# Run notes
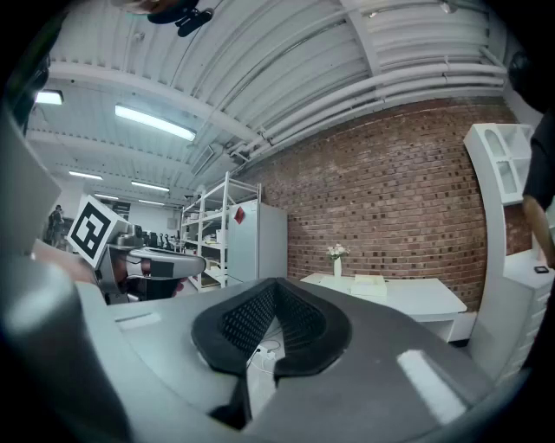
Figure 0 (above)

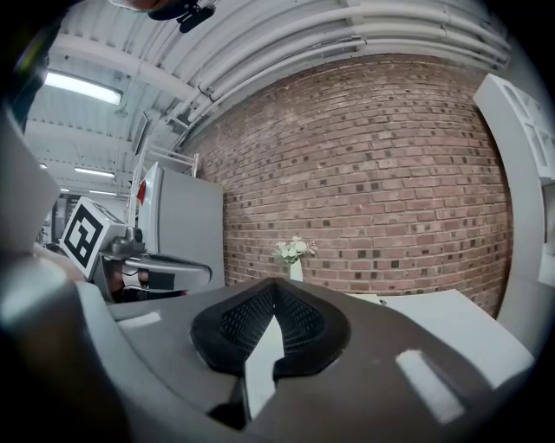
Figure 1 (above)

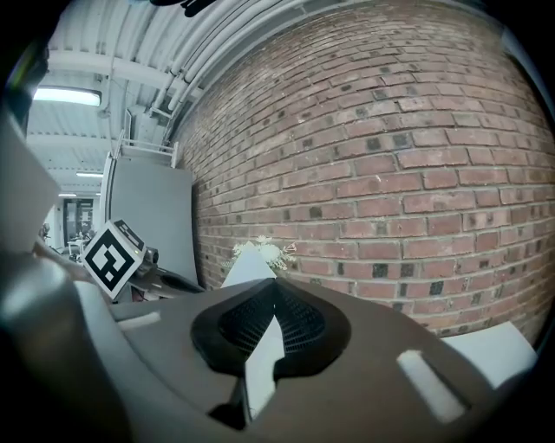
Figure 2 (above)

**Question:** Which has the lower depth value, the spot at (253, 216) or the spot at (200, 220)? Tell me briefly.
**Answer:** Should be the spot at (253, 216).

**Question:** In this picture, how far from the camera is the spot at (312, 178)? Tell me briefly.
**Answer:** 1.3 feet or so.

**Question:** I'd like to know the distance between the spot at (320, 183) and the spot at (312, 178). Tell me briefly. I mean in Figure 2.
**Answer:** Straight line: 0.1 feet.

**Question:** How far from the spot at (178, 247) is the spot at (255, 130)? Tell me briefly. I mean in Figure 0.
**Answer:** About 14.7 feet apart.

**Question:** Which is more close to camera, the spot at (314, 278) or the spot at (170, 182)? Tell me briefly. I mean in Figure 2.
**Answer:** The spot at (314, 278), by the look of it.

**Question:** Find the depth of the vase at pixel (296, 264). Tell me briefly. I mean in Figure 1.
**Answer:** Estimated at 2.4 feet.

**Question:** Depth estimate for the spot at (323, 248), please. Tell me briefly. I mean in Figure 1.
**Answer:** It's 2.3 feet away.

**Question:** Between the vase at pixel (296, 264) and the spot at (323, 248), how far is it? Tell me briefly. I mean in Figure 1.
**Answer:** Somewhere around 0.6 feet.

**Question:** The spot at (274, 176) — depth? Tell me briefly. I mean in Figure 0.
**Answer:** I'd say 6.5 feet.

